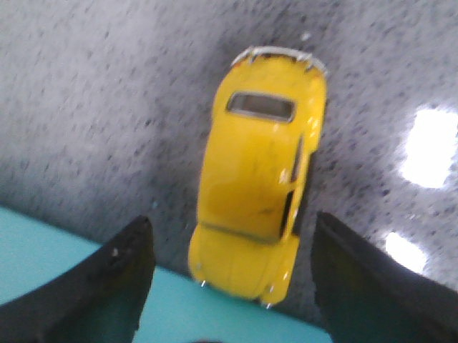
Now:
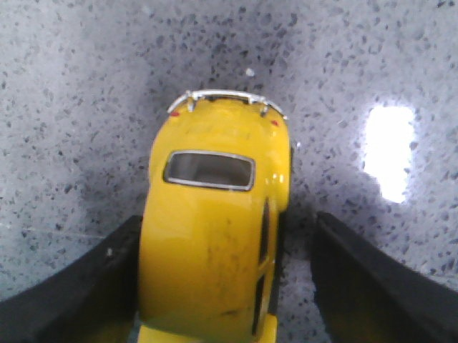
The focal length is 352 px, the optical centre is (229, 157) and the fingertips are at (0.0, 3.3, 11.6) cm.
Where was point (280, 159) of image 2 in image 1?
[316, 106]
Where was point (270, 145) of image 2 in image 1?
[309, 94]
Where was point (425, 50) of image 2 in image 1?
[453, 27]
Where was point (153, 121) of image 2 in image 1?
[221, 72]
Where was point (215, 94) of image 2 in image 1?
[271, 52]
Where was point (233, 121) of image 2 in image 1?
[283, 72]
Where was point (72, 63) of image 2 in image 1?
[164, 18]
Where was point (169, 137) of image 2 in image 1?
[233, 81]
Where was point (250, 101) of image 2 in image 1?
[298, 58]
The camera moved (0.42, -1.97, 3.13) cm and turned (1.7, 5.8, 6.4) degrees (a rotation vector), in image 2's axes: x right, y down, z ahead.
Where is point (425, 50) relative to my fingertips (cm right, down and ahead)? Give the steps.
In image 1: (453, 27)
Lens distortion: small
With the camera's turn undone = (453, 27) rotated by (-1.7, -5.8, -6.4) degrees = (390, 25)
Shift in x = 390 − 425 = -35 px
Pixels from centre = 390 − 229 = 161 px
Depth = (focal length × move right − pixels from centre × move ahead) ÷ shift = (352 × 0.42 − 161 × 3.13) ÷ (-35) = (147.84 − 503.93) ÷ (-35) = -356.09 ÷ (-35) = 10.2 cm
Right of the camera = (x − centre x) × depth ÷ focal length = (425 − 229) × 10.2 ÷ 352 = 5.7 cm
Down from the camera = (y − centre y) × depth ÷ focal length = (50 − 157) × 10.2 ÷ 352 = -3.1 cm
From the fingertips = (right, down, depth) − fingertips = (5.7, -3.1, 10.2) − (0.0, 3.3, 11.6) = (5.7, -6.4, -1.4) cm
Is that point where the fingertips would close? no
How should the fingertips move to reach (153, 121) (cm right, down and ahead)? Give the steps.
In image 1: (221, 72)
Lens distortion: small
With the camera's turn undone = (221, 72) rotated by (-1.7, -5.8, -6.4) degrees = (176, 86)
Shift in y = 86 − 121 = -35 px
Pixels from centre = 86 − 157 = -71 px
Depth = (focal length × move down − pixels from centre × move ahead) ÷ shift = (352 × (-1.97) − (-71) × 3.13) ÷ (-35) = (-693.44 − (-222.23)) ÷ (-35) = -471.21 ÷ (-35) = 13.5 cm
Right of the camera = (x − centre x) × depth ÷ focal length = (153 − 229) × 13.5 ÷ 352 = -2.9 cm
Down from the camera = (y − centre y) × depth ÷ focal length = (121 − 157) × 13.5 ÷ 352 = -1.4 cm
From the fingertips = (right, down, depth) − fingertips = (-2.9, -1.4, 13.5) − (0.0, 3.3, 11.6) = (-2.9, -4.7, 1.9) cm
Is that point where the fingertips would close? no
